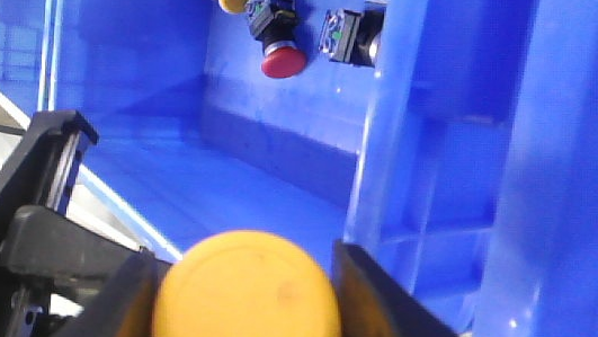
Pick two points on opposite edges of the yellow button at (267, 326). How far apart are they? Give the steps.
True size ≈ 2.8 cm
Edges: (153, 326), (339, 326)
Size in pixels = 339 - 153 = 186 px
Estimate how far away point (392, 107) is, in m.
0.176
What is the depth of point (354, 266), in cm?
9.8
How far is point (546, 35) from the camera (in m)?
0.138
